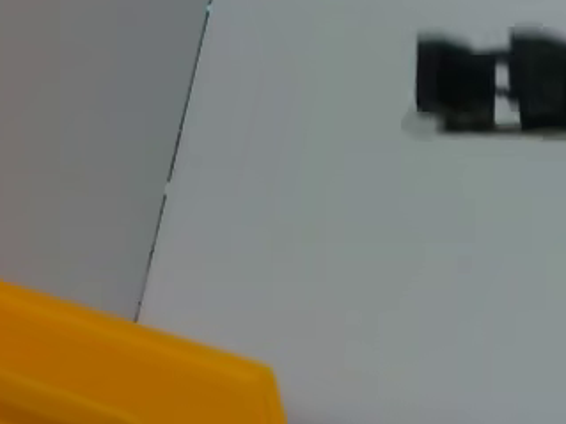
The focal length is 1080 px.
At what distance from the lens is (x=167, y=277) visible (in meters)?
0.930

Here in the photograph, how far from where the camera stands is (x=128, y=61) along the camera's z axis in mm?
807

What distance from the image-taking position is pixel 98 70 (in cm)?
77.1

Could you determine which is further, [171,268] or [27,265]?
[171,268]

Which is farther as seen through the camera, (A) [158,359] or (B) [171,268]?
(B) [171,268]

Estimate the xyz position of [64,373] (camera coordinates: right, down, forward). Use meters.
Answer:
(-0.113, 0.084, 0.572)

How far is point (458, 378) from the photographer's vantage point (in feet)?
2.827

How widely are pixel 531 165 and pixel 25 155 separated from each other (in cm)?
38.6

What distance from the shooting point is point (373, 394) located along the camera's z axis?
0.881 m

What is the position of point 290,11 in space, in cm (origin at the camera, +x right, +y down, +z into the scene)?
(0.6, -16.7, 89.4)

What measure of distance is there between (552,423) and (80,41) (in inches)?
17.99

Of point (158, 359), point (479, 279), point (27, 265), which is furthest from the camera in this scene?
point (479, 279)

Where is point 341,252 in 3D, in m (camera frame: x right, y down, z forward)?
(0.048, 0.034, 0.888)

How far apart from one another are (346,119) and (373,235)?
0.097 metres

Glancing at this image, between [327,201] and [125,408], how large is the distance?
0.366 metres

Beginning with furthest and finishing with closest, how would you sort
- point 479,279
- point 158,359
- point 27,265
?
point 479,279
point 27,265
point 158,359

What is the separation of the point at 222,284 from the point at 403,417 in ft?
0.610

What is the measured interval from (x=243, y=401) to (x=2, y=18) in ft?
0.912

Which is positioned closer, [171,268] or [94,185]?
[94,185]

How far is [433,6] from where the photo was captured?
2.826 ft

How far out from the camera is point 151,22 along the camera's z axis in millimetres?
824

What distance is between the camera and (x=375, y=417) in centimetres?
88.1

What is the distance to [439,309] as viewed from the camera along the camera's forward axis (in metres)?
0.866
